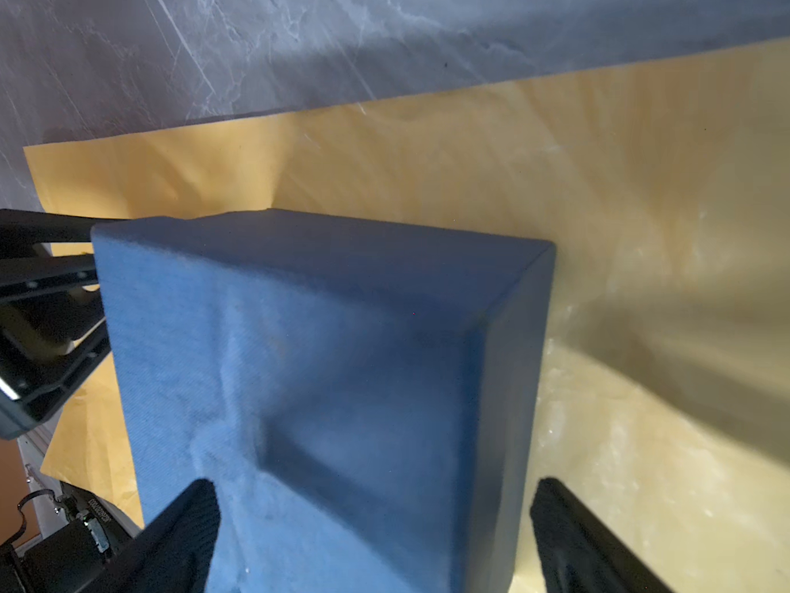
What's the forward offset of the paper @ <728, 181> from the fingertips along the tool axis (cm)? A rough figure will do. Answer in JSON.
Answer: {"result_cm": 3}
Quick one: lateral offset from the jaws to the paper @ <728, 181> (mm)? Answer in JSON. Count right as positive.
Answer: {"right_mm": 87}
